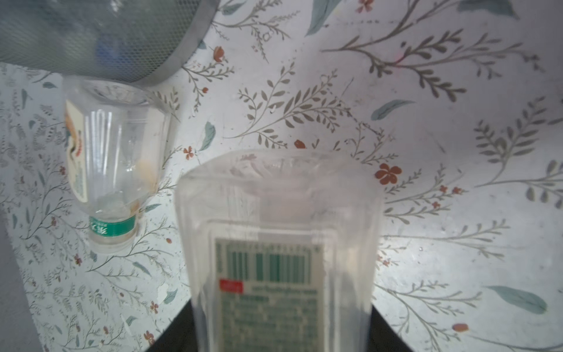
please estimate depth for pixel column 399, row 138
12.5 centimeters
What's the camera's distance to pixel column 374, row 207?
13.4 centimeters
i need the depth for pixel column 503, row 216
11.1 centimeters
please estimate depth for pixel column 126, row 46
14.2 centimeters
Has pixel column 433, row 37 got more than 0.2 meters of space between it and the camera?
no
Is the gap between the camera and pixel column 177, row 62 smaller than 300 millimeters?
yes
